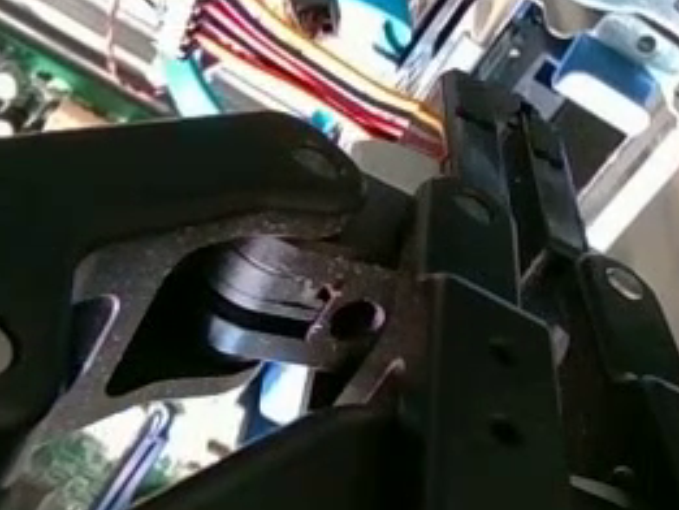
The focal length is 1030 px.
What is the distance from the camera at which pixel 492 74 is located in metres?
0.181

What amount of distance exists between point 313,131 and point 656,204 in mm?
226

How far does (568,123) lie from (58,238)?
4.48 inches

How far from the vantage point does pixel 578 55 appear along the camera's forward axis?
16.4 centimetres

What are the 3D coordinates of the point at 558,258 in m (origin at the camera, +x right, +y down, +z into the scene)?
(0.028, 0.000, 0.131)

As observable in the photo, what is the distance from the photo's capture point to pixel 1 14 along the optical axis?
338 mm

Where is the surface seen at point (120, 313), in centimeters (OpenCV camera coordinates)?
(-2.0, 0.5, 9.9)

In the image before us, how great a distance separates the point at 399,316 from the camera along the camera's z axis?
0.106 m

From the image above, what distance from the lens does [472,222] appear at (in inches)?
4.71

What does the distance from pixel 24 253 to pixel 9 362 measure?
0.012 metres

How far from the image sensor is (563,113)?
0.178 metres

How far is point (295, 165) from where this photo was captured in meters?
0.112

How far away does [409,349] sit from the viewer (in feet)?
0.315

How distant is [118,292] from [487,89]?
0.275 feet

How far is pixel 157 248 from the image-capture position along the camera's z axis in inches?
3.77

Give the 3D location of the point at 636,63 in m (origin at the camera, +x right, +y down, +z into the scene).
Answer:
(0.049, -0.032, 0.166)
